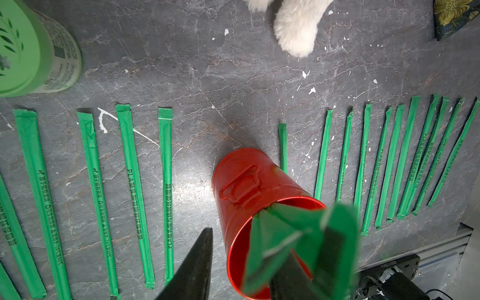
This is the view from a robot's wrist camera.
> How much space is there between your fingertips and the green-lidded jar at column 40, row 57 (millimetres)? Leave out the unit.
174
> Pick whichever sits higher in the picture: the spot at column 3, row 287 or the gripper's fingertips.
the gripper's fingertips
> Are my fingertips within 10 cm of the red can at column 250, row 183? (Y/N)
Y
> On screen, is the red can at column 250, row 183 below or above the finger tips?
above
